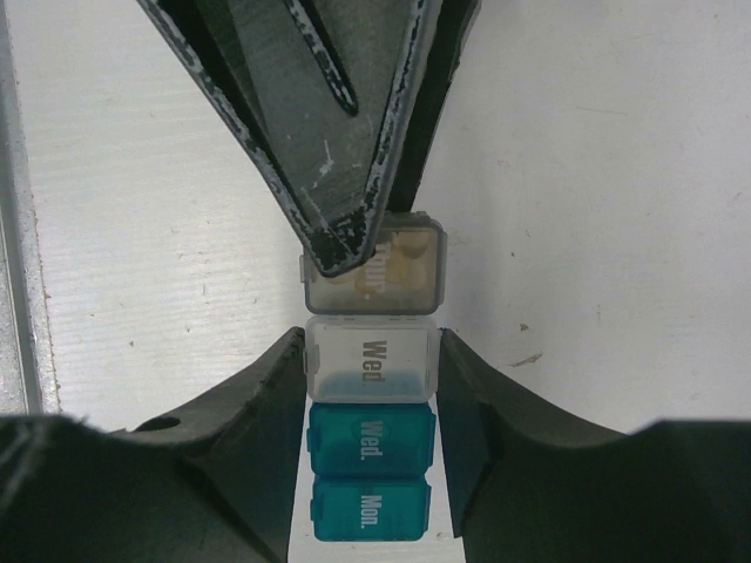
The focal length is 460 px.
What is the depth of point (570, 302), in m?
0.218
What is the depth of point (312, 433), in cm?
14.6
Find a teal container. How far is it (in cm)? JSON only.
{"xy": [350, 510], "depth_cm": 15.0}
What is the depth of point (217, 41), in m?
0.089
